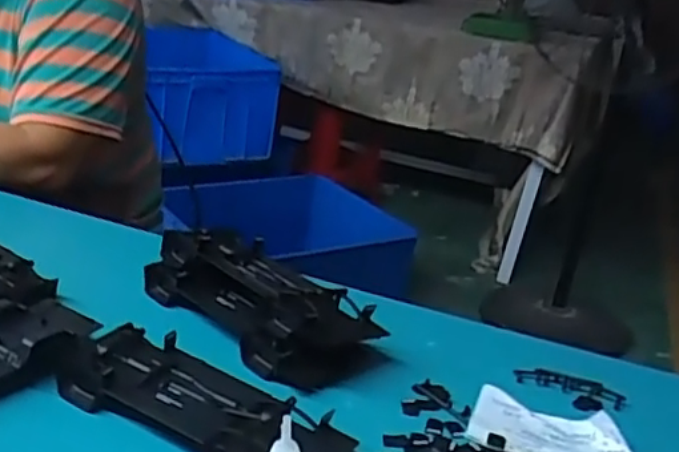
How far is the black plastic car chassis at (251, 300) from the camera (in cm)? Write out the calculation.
Edges: (161, 242), (368, 362)
Real span ~ 18.6 cm
Apparent span = sqrt((368 - 161)**2 + (362 - 242)**2) = 239 px
Focal length ~ 760 px
Depth = focal length * real span / apparent span = 760 * 18.6 / 239 = 59.1 cm
